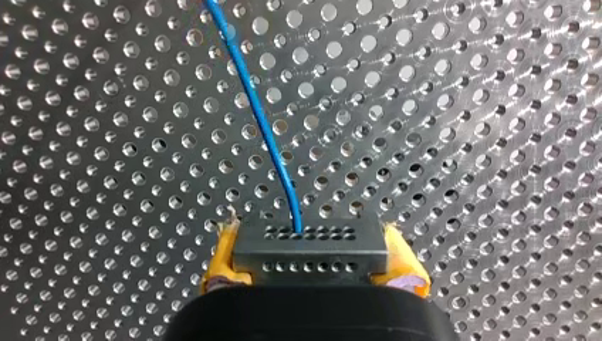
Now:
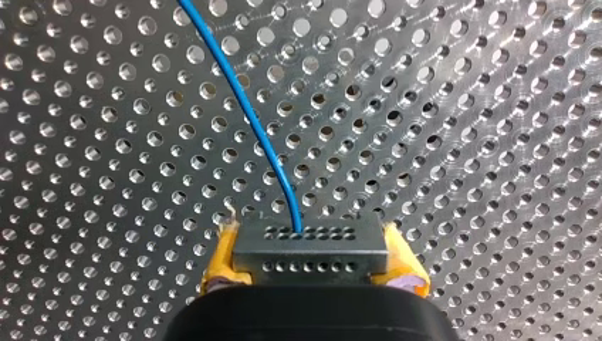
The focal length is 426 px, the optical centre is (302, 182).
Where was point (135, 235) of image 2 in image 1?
[131, 234]
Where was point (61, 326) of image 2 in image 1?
[52, 317]
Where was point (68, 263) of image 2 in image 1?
[66, 256]
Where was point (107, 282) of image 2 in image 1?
[100, 278]
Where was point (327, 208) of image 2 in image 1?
hidden
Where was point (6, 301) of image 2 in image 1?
[3, 288]
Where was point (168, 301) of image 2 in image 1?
[155, 303]
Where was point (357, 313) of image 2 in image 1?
on the gripper
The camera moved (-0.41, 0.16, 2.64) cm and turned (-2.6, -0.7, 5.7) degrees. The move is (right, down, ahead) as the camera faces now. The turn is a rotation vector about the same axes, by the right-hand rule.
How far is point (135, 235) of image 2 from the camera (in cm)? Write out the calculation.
Same point in image 1: (131, 234)
Lens distortion: small
Without the rotation = (131, 234) rotated by (2.6, 0.7, -5.7) degrees = (143, 231)
Parallax in x = 143 − 135 = 8 px, too small to triangulate
Depth by eye ≈ 28.6 cm
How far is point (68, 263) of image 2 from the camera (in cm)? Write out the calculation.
Same point in image 1: (66, 256)
Lens distortion: small
Without the rotation = (66, 256) rotated by (2.6, 0.7, -5.7) degrees = (82, 258)
Parallax in x = 82 − 68 = 14 px
Pixels from centre = 82 − 302 = -220 px
Depth = (focal length × move right − pixels from centre × move ahead) ÷ parallax = (426 × (-0.41) − (-220) × 2.64) ÷ 14 = (-174.66 − (-580.8)) ÷ 14 = 406.14 ÷ 14 = 29.0 cm
